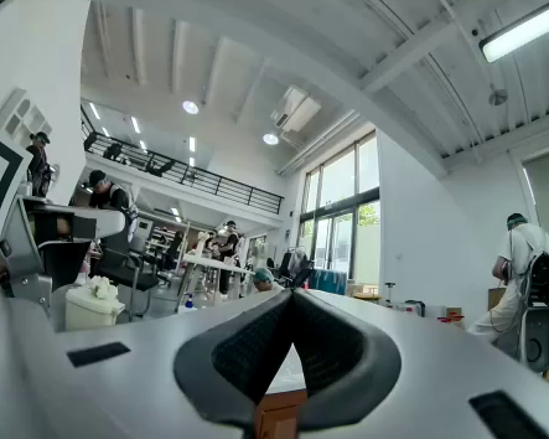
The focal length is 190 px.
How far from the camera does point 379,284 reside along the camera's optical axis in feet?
9.407

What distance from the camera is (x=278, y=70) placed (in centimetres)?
438.6

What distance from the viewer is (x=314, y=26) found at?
1.046m

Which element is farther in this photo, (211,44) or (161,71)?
(161,71)

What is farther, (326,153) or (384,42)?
(326,153)

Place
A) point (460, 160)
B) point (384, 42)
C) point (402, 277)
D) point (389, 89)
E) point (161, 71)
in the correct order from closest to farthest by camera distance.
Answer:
1. point (384, 42)
2. point (389, 89)
3. point (460, 160)
4. point (402, 277)
5. point (161, 71)

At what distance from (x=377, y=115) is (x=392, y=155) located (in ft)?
6.882

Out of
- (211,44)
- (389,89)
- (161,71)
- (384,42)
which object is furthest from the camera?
(161,71)

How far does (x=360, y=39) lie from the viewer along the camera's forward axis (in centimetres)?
104.2

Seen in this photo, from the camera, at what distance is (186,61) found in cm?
466.2

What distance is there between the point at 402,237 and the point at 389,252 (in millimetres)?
342

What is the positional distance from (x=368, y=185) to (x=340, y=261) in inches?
75.98

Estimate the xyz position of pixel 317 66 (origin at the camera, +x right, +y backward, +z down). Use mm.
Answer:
(324, -1187, -1226)

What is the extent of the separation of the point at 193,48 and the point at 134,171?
4372 millimetres

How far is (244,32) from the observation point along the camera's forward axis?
1.008 m

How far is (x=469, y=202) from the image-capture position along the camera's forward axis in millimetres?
1749

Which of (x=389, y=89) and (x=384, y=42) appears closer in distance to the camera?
(x=384, y=42)

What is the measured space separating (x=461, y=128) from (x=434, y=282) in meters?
2.109

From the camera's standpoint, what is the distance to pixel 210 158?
276.79 inches

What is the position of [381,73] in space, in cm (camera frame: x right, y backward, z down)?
(89.0, -115.9, -123.7)

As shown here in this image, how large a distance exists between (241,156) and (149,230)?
4390 millimetres

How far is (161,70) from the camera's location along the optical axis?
195.00 inches

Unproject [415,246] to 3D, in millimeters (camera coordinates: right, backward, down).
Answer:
(2163, -2429, 462)
